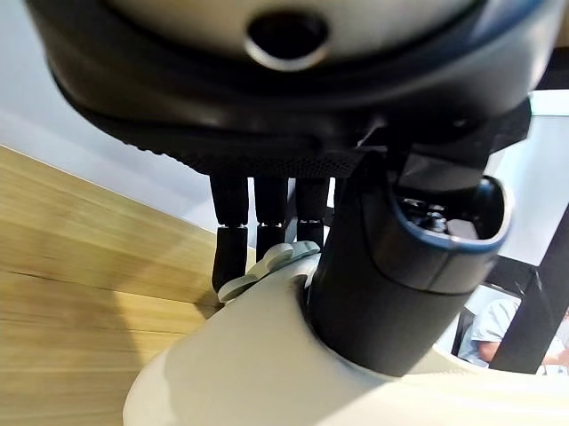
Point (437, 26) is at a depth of 4.3 centimetres.
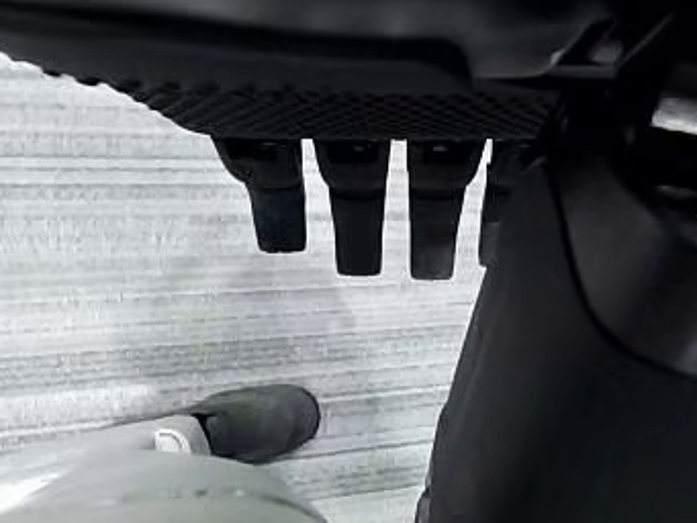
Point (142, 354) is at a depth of 56.8 centimetres.
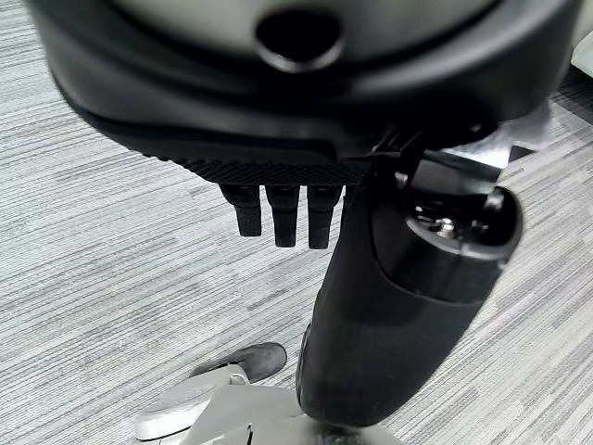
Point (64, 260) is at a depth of 50.7 centimetres.
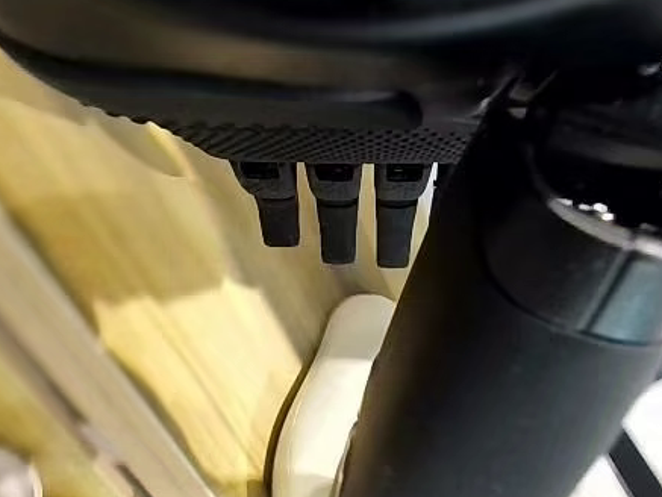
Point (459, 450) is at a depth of 6.9 centimetres.
